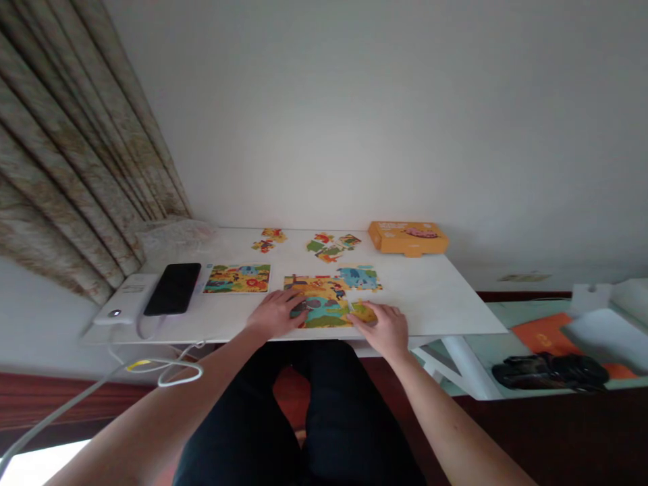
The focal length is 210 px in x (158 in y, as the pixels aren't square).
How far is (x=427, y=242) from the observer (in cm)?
70.2

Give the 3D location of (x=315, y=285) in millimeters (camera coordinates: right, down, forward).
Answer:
(-24, 148, 546)

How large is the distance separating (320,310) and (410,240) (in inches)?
16.35

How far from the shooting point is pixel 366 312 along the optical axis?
1.624ft

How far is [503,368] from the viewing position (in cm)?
68.4

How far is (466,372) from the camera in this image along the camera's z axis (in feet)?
2.28

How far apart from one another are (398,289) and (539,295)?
151.2cm

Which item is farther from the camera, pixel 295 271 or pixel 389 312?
pixel 295 271

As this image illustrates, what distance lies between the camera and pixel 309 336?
433 mm

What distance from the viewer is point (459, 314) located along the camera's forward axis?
1.691ft

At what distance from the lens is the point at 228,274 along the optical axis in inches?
21.52

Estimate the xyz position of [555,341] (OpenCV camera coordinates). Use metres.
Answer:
(0.724, 0.412, 0.699)

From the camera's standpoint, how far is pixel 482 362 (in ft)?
2.27

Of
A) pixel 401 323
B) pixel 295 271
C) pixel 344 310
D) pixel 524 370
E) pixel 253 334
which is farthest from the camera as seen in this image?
pixel 524 370

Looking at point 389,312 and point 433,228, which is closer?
point 389,312

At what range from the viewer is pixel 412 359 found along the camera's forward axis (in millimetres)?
394

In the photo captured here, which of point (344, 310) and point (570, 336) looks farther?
point (570, 336)

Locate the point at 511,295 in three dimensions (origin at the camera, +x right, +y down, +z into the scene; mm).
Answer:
(1210, 458, 1432)

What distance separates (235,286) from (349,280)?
0.30 metres

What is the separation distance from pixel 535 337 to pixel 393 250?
612 mm

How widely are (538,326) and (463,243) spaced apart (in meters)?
0.53

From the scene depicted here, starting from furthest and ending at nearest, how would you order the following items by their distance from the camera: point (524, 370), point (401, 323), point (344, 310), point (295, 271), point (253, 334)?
point (524, 370) > point (295, 271) > point (344, 310) > point (401, 323) > point (253, 334)

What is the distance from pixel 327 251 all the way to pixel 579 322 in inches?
30.04
